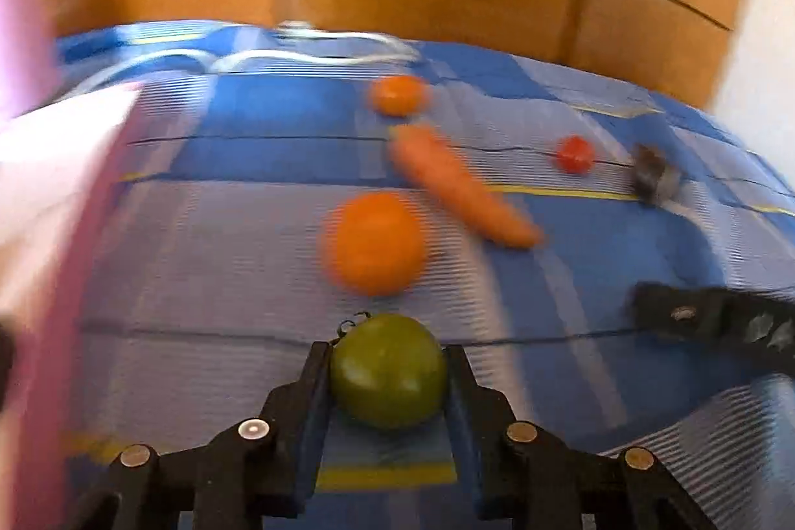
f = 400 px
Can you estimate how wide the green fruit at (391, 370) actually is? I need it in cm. 3.2 cm
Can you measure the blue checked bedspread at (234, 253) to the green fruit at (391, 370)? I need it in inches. 3.9 in
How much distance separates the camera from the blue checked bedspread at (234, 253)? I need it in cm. 16.6 cm
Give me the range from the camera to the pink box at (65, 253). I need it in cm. 11.8 cm
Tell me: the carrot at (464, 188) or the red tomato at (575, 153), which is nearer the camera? The carrot
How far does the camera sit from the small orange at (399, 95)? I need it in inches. 10.9 in
